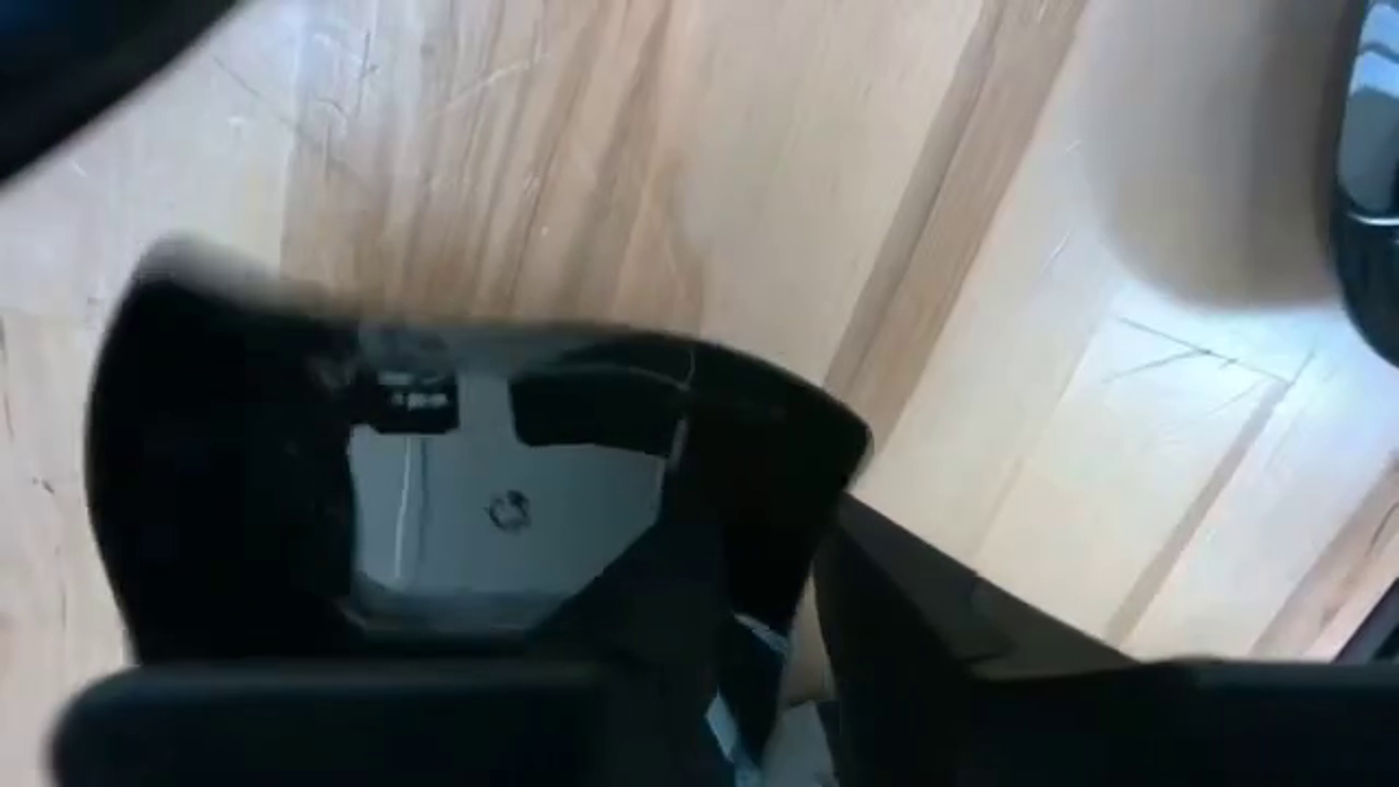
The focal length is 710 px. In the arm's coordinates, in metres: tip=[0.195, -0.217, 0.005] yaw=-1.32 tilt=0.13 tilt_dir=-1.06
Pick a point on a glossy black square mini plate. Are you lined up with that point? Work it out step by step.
Glossy black square mini plate: at (438, 492)
Where the gripper would land: (765, 514)
Offset right in the picture ≈ -0.050 m
Offset up in the picture ≈ 0.005 m
Picture right, in the arm's axes = (cos(yaw), sin(yaw)) = (cos(-1.32), sin(-1.32)) = (0.248, -0.969)
Picture up, in the arm's axes = (-sin(yaw), cos(yaw)) = (0.969, 0.248)
Move = offset right * picture right + offset up * picture up = -0.050 * (0.248, -0.969) + 0.005 * (0.969, 0.248) = (-0.008, 0.050) m
Goal = tip + move = (0.195, -0.217) + (-0.008, 0.050) = (0.187, -0.167) m
Distance to move = sqrt((-0.008)^2 + 0.050^2) = 0.051 m
Lined up (within 0.02 m)? 0.051 >= 0.02, so no
